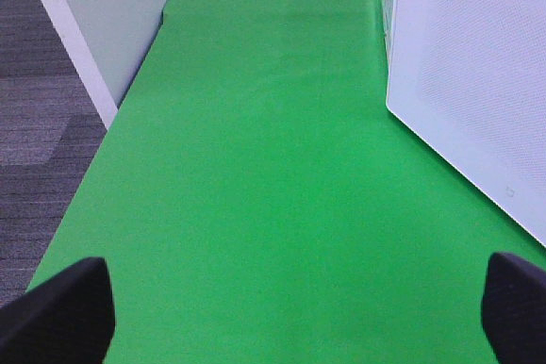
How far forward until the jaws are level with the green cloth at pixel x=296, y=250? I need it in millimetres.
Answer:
around 272 mm
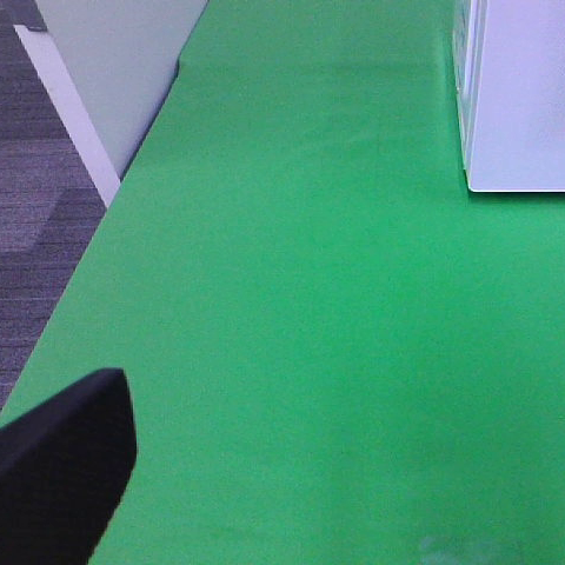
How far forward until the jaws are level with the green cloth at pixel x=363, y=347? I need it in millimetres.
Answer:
around 280 mm
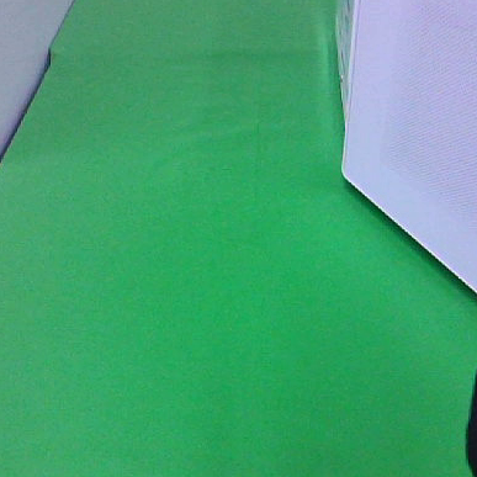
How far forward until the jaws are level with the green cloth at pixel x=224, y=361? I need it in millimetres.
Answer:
around 272 mm
